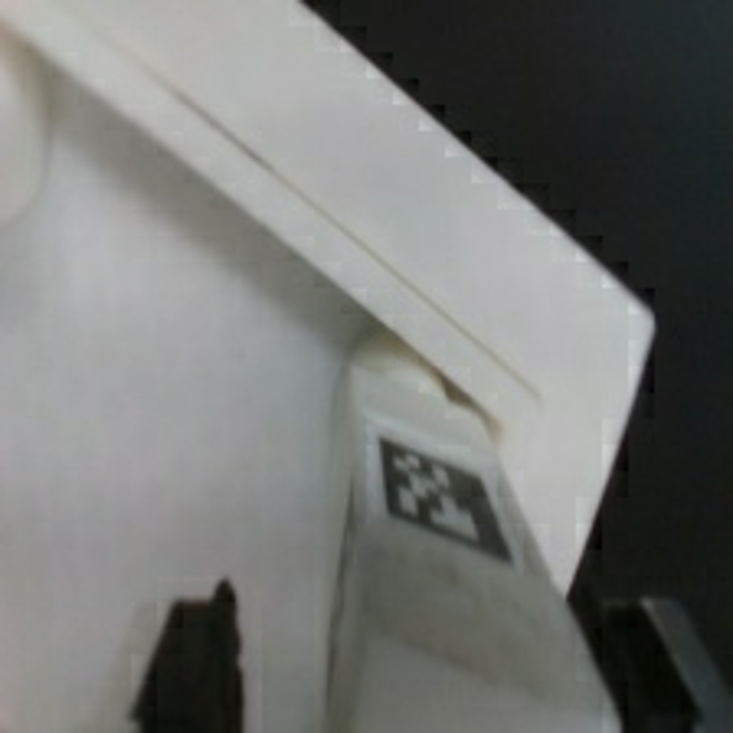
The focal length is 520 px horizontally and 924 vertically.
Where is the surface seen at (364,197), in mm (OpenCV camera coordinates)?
(-1, -20, 112)

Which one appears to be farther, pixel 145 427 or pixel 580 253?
pixel 145 427

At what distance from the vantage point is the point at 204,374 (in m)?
0.14

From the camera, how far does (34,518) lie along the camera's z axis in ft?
0.47

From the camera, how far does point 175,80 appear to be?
0.11 metres

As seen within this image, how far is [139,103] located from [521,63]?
0.09m

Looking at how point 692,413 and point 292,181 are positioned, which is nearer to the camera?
point 292,181

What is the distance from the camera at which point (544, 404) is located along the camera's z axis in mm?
122

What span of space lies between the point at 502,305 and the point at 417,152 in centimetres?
2.8

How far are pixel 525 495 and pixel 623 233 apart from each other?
0.05m

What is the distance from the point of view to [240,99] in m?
0.11

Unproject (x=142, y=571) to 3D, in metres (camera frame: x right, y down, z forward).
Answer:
(-0.066, 0.034, 0.149)

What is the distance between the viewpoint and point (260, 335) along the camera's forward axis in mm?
141

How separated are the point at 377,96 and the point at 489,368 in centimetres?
4.3

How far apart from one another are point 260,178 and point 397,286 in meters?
0.03

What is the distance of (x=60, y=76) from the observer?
0.419 feet

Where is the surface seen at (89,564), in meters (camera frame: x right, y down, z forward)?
(-0.080, 0.033, 0.148)

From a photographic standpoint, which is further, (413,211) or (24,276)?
(24,276)

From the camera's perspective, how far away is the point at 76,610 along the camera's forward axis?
15.0 centimetres

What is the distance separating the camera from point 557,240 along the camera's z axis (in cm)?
11.6
